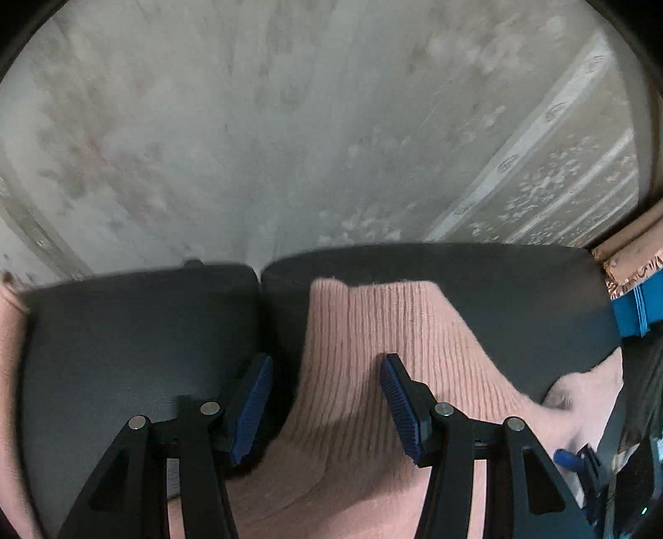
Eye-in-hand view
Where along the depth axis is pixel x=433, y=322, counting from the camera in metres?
0.130 m.
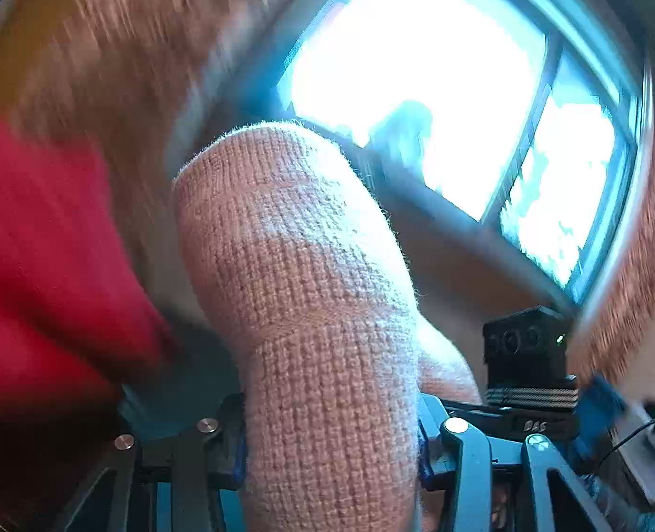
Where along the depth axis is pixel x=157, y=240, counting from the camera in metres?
0.570 m.
